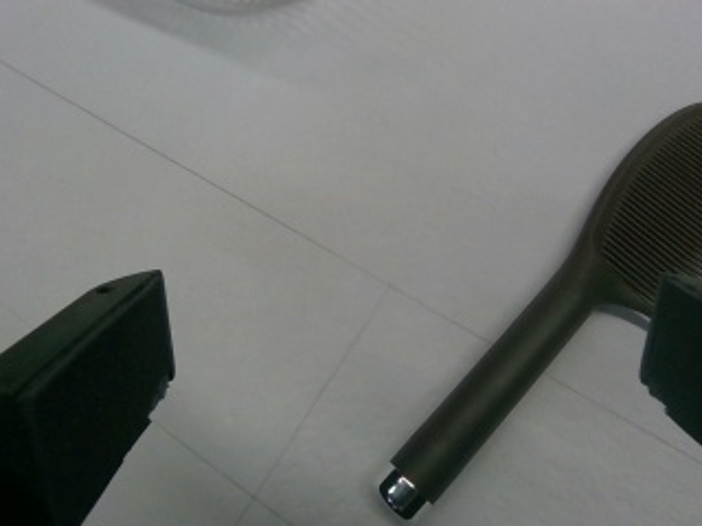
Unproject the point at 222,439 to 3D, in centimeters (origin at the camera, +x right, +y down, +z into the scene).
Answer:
(-4.8, 6.6, 17.8)

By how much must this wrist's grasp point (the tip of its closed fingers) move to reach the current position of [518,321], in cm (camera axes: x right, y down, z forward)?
(4.9, 1.5, 5.8)

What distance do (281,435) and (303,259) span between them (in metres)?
0.07

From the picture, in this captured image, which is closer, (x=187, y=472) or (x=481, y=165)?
(x=187, y=472)

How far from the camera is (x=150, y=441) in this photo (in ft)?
0.59

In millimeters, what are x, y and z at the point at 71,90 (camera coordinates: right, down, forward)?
(-141, -87, 241)

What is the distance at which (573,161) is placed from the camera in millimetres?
203

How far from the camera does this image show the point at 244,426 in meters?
0.18

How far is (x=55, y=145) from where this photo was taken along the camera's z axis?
231mm

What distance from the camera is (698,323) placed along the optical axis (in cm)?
7.8

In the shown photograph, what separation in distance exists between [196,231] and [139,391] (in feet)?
0.45

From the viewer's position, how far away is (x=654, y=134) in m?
0.20

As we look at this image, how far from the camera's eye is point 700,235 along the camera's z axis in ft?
0.60

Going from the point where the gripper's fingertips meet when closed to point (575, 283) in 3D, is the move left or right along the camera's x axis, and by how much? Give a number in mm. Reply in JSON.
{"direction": "right", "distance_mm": 71}

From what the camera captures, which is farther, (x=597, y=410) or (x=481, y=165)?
(x=481, y=165)

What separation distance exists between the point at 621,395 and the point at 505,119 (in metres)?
0.12

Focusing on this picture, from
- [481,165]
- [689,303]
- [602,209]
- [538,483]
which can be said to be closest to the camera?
[689,303]

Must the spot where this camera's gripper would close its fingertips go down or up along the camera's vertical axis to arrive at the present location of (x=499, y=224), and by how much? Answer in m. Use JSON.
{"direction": "up", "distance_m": 0.022}

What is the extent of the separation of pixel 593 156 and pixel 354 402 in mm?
144

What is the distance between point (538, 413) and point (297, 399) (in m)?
0.09

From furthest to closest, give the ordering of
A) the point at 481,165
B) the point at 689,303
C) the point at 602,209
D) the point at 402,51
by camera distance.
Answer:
the point at 402,51, the point at 481,165, the point at 602,209, the point at 689,303

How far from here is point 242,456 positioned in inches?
6.91

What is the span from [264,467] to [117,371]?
4.54 inches

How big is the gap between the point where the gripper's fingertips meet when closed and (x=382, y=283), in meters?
0.08

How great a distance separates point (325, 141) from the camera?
21.7 cm

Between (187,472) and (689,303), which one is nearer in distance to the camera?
(689,303)

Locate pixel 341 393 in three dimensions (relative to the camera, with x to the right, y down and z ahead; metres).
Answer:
(-0.004, 0.049, 0.180)
